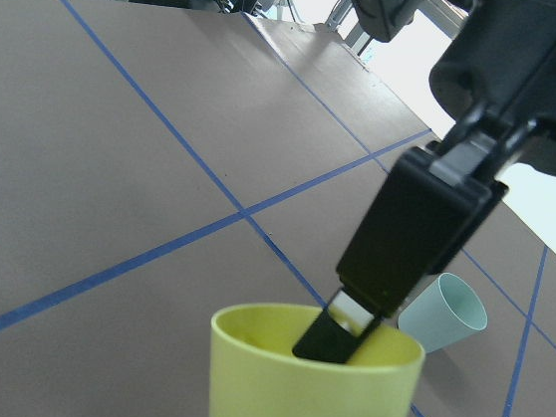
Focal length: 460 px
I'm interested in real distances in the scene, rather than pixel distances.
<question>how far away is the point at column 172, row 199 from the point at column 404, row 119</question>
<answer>75.8 cm</answer>
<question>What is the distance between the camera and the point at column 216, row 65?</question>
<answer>75.2 cm</answer>
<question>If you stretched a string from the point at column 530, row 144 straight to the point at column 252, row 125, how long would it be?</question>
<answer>53.8 cm</answer>
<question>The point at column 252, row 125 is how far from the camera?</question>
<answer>69.4 cm</answer>
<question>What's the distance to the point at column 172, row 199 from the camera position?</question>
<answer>50.1 cm</answer>
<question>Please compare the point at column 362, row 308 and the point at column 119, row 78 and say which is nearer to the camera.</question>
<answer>The point at column 362, row 308</answer>
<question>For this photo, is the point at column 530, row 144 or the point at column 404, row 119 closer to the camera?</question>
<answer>The point at column 530, row 144</answer>
